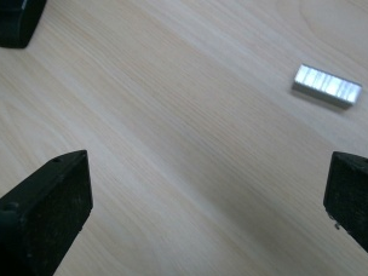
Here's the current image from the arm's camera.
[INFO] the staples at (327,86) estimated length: 3.4 centimetres
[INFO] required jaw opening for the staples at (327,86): 1.4 centimetres
